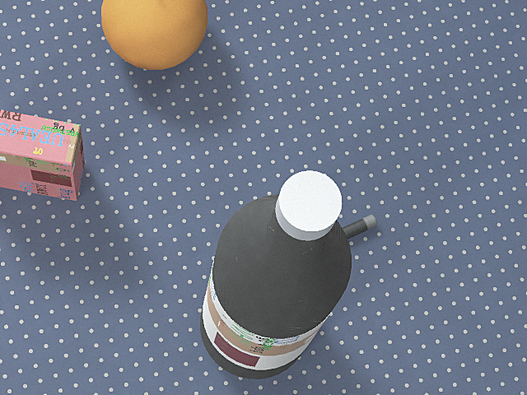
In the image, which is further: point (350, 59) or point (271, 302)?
point (350, 59)

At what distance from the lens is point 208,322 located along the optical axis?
845mm

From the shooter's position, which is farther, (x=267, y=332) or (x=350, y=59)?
(x=350, y=59)

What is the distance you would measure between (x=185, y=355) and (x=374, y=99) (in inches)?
9.20

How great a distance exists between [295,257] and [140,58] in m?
0.296

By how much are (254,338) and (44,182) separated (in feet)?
0.692

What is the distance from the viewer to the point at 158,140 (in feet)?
3.118

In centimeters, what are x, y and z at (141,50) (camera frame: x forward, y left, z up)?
(91.5, 8.4, 10.1)

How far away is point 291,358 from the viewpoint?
0.858 meters

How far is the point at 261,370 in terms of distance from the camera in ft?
2.867

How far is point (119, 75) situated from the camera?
96.2 cm

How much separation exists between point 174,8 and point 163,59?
0.122ft

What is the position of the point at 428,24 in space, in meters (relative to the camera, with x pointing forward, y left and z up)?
(0.996, -0.123, 0.130)

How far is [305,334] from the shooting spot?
77.1 cm

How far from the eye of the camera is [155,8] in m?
0.905

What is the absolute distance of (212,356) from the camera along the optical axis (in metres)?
0.905

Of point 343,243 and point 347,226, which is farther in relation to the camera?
point 347,226
